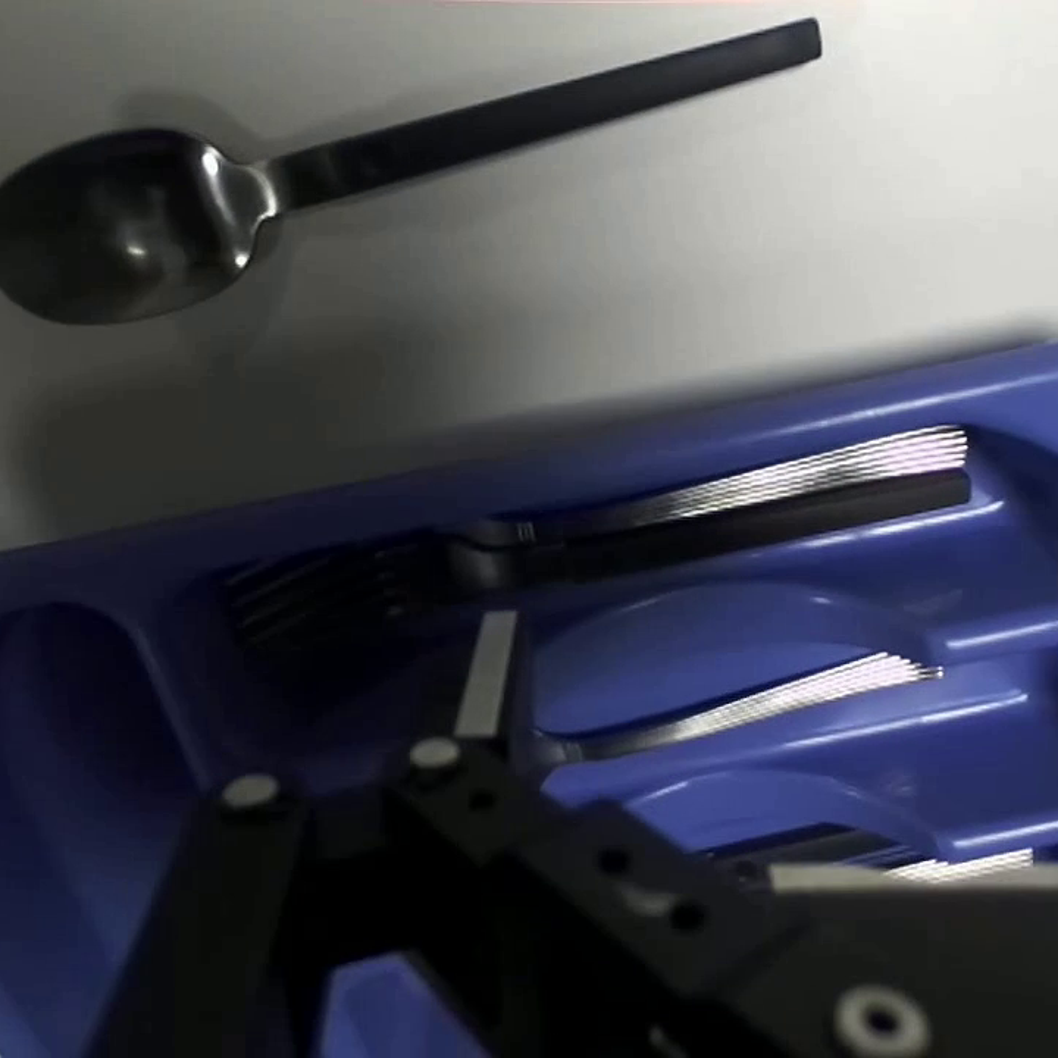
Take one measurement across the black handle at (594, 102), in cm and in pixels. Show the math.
Actual size ≈ 12.7 cm
Opposite edges: (286, 183), (821, 44)
Size in the image = sqrt((821 - 286)^2 + (183 - 44)^2) = 553 px
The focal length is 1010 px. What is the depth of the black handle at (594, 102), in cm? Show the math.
Depth = focal length * actual size / size in the image = 1010 * 12.7 / 553 = 23.2 cm
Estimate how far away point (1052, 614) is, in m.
0.264
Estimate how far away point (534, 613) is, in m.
0.281
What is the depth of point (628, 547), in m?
0.274
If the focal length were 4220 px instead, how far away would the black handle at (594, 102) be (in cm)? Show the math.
Depth = focal length * actual size / size in the image = 4220 * 12.7 / 553 = 96.9 cm
